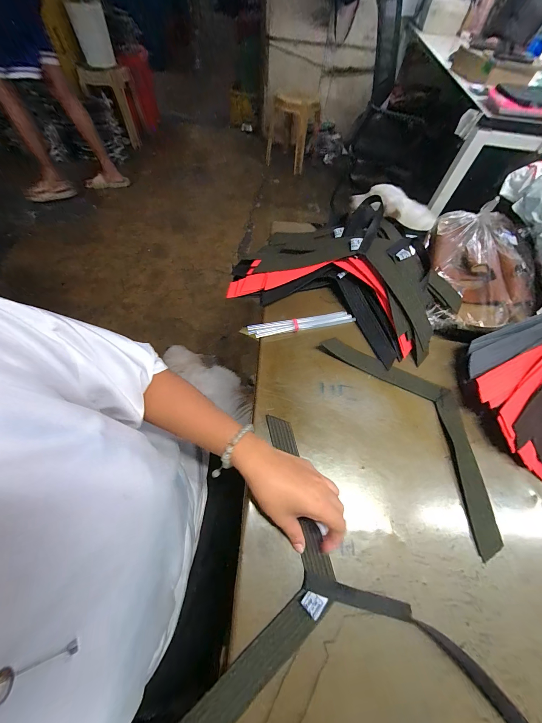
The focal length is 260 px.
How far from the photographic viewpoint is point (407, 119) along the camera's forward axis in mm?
1608

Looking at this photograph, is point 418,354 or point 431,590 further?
point 418,354

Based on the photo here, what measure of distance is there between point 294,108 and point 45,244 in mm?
1987

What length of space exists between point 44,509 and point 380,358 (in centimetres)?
44.2

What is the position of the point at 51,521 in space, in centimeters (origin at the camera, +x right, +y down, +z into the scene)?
(-13.8, 10.0, 16.9)

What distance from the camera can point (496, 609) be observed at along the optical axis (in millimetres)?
304

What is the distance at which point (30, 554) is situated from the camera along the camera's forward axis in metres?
0.157

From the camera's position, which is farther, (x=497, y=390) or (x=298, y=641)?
(x=497, y=390)

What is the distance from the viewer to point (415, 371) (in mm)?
439

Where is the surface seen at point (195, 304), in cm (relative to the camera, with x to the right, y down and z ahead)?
(-40.3, -30.6, 140.1)

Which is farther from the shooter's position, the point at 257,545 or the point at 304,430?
the point at 304,430

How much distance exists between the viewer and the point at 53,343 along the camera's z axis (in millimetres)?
215

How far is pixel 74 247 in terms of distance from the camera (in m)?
1.594

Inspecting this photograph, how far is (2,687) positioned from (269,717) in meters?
0.244

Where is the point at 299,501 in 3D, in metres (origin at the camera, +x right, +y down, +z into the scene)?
(0.030, 0.145, 0.280)

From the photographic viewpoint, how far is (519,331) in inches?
15.83

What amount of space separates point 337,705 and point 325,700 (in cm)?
1.2

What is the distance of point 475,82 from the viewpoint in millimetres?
1017

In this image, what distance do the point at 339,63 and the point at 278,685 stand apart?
3066mm

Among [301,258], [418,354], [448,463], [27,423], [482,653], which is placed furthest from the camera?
[301,258]

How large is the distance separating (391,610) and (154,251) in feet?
6.467

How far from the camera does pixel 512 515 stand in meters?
0.351

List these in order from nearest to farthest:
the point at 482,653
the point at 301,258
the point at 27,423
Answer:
the point at 27,423, the point at 482,653, the point at 301,258
